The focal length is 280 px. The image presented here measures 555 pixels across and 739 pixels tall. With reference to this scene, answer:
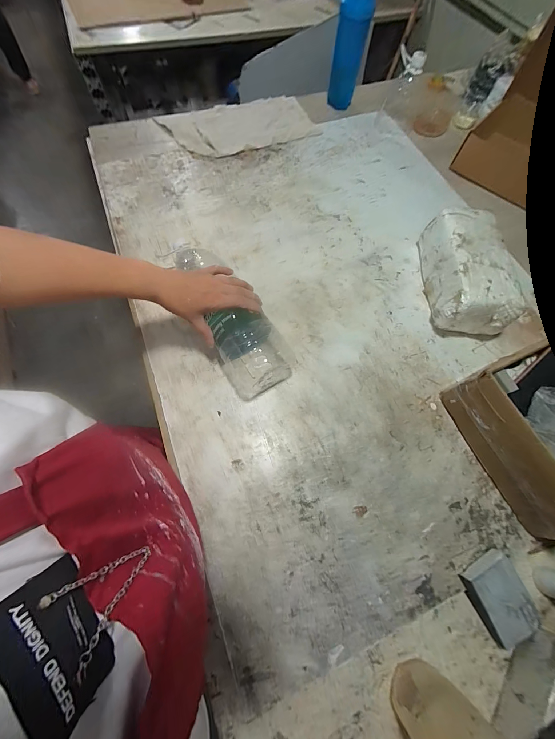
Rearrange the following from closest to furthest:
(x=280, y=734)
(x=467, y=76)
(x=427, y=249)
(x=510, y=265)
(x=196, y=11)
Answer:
(x=280, y=734) < (x=510, y=265) < (x=427, y=249) < (x=467, y=76) < (x=196, y=11)

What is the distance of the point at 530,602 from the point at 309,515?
33.2cm

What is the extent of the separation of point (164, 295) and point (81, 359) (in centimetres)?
155.2

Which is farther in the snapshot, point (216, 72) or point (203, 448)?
point (216, 72)

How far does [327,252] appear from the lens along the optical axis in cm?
62.2

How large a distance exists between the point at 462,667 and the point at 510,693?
5.7 cm

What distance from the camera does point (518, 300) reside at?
0.476m

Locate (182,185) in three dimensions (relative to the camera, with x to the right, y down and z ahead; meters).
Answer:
(-0.231, -0.448, 0.677)

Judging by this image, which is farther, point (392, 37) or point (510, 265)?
point (392, 37)

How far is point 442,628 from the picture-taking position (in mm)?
399

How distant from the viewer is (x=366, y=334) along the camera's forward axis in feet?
1.803

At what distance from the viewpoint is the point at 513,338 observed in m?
0.568

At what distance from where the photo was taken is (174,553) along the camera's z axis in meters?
0.234

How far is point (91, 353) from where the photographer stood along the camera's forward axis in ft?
5.262

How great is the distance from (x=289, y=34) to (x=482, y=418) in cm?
147.7

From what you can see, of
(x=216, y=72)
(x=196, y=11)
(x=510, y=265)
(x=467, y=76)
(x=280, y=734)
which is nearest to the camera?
(x=280, y=734)

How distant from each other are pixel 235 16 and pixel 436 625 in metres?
1.942

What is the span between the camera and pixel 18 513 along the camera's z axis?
15.9 centimetres

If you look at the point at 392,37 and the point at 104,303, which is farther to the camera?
the point at 104,303

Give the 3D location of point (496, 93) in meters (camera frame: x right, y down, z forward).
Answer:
(0.617, -0.777, 0.782)

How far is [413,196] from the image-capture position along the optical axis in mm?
687

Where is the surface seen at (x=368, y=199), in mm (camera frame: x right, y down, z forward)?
(229, -427, 697)

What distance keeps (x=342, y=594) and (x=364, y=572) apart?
0.043 m
